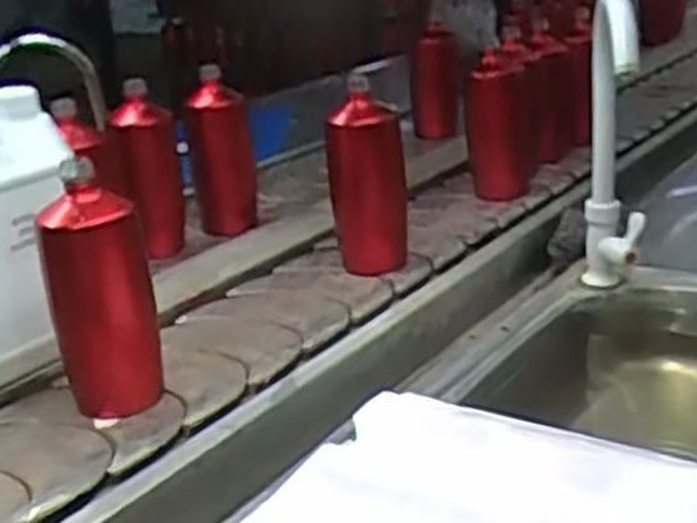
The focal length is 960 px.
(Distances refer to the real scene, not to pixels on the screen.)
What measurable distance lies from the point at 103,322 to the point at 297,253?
353 mm

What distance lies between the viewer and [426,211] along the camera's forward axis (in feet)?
4.485

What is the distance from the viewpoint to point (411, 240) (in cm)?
114.5

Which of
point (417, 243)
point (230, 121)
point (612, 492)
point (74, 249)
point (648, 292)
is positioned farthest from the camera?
point (230, 121)

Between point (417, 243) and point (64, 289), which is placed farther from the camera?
point (417, 243)

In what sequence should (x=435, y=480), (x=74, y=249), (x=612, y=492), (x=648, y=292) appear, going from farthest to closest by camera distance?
1. (x=648, y=292)
2. (x=74, y=249)
3. (x=435, y=480)
4. (x=612, y=492)

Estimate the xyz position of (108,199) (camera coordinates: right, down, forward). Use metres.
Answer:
(-0.190, -0.049, 0.760)

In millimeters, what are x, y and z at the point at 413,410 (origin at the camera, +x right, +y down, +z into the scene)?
(51, 117, 751)

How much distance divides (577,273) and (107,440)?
1.769 feet

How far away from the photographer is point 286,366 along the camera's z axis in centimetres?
84.3

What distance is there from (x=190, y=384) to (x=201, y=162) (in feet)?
1.782

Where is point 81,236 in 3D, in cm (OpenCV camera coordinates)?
(-21.3, -2.0, 76.7)

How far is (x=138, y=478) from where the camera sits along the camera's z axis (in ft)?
2.257

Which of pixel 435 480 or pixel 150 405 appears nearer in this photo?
pixel 435 480

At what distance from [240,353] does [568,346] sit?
339 millimetres

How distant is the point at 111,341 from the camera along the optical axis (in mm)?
806

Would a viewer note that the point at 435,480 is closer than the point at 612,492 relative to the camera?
No

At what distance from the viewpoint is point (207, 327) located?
3.177 feet

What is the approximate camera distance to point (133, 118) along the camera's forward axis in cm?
118.5

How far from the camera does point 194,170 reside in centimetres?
134.3

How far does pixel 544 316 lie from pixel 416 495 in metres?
0.352

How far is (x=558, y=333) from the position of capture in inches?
38.35

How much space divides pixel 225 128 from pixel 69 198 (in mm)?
522
